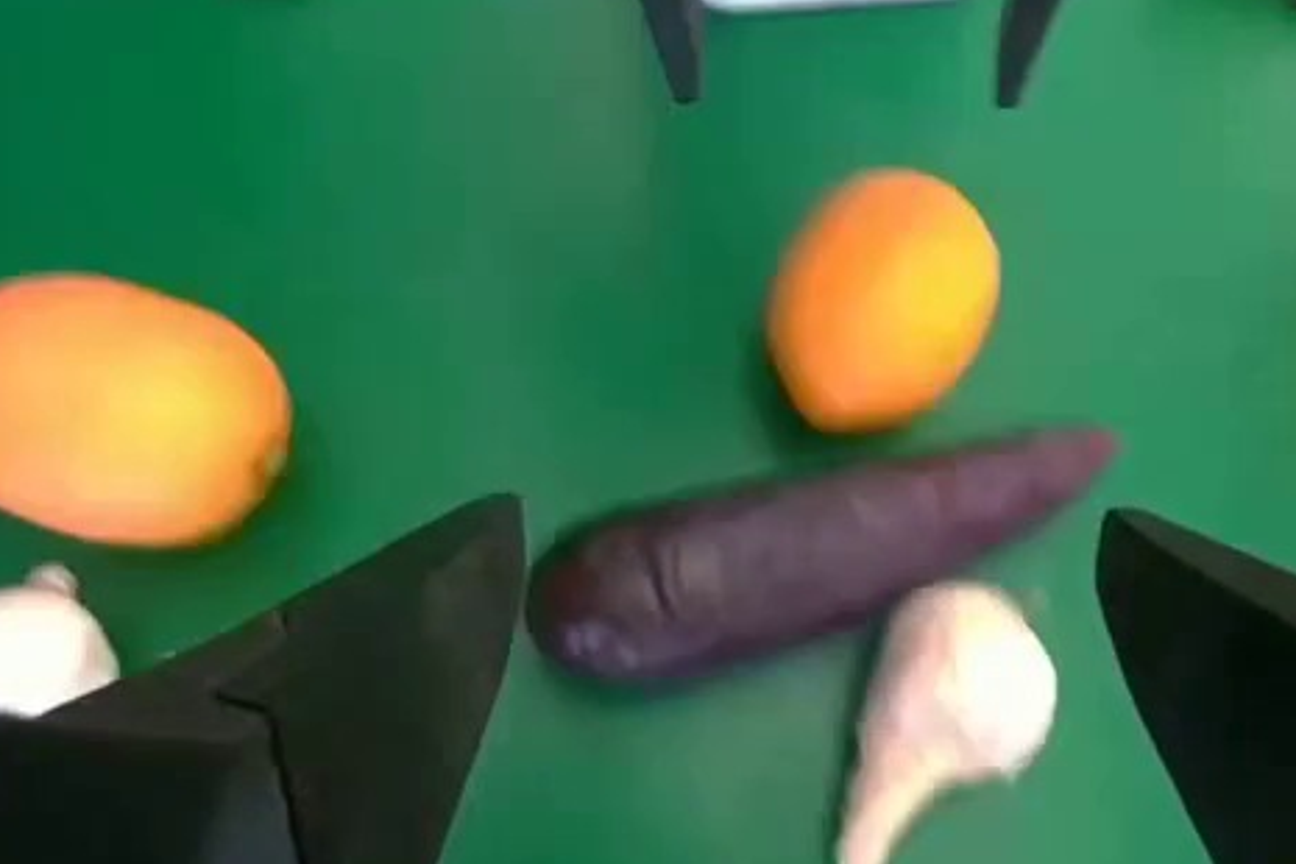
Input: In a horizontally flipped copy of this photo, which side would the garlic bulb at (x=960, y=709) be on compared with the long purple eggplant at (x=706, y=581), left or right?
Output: left
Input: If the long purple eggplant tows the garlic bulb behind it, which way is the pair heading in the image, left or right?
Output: left
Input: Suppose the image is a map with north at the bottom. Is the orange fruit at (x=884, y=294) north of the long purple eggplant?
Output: no
